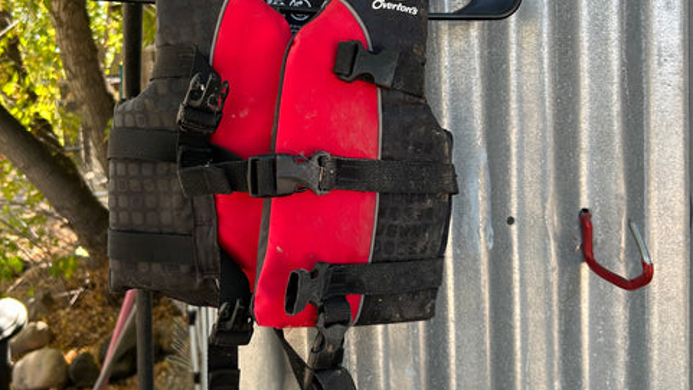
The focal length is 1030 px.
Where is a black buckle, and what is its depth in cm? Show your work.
Location: (288, 174)
Edges: (248, 177), (333, 171)
Apparent span = √((333 - 248)² + (177 - 171)²) = 85 px
Physical span ≈ 7.1 cm
Distance = focal length × physical span / apparent span = 1030 × 7.1 / 85 = 86.0 cm
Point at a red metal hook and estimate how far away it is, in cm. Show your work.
Location: (602, 269)
Edges: (578, 216), (647, 284)
Apparent span = √((647 - 578)² + (284 - 216)²) = 97 px
Physical span ≈ 10.2 cm
Distance = focal length × physical span / apparent span = 1030 × 10.2 / 97 = 108.3 cm
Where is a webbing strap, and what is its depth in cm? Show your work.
Location: (317, 174)
Edges: (179, 174), (453, 174)
Apparent span = 453 - 179 = 274 px
Physical span ≈ 23.3 cm
Distance = focal length × physical span / apparent span = 1030 × 23.3 / 274 = 87.6 cm
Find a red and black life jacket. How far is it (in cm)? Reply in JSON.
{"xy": [283, 137], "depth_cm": 88.0}
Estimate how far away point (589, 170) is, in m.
1.115
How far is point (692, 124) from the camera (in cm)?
112.7
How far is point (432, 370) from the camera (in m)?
1.113
